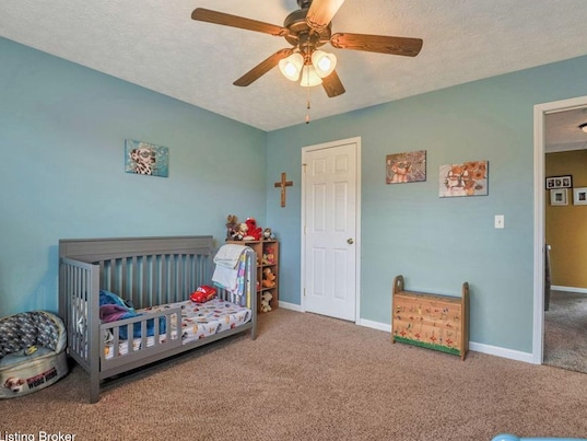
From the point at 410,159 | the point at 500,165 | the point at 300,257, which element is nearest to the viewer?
the point at 500,165

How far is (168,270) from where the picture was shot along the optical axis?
123 inches

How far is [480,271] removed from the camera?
2.68 meters

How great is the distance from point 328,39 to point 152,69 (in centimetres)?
169

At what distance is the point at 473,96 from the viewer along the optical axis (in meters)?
2.71

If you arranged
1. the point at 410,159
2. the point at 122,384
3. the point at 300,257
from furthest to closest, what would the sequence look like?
the point at 300,257, the point at 410,159, the point at 122,384

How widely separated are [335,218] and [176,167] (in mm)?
1841

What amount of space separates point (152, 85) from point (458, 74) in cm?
276

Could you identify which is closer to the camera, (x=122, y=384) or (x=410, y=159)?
(x=122, y=384)

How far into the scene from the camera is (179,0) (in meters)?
1.81

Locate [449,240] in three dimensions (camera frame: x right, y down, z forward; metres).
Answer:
(1.48, 0.19, 2.84)

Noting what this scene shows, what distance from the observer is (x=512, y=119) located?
2531 millimetres

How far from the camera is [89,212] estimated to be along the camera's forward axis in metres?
2.67

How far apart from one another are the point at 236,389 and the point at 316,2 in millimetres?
2262

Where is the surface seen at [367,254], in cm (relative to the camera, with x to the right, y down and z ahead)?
(82, 38, 334)

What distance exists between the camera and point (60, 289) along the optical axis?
97.4 inches

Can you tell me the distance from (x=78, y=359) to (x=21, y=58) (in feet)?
7.23

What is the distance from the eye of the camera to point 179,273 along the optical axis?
3.22 m

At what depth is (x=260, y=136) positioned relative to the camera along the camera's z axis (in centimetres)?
424

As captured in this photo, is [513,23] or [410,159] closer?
[513,23]

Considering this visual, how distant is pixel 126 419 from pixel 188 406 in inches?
13.1

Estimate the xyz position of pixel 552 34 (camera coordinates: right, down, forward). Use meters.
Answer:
(1.74, -1.24, 2.00)

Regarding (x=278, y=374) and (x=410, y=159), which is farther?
(x=410, y=159)
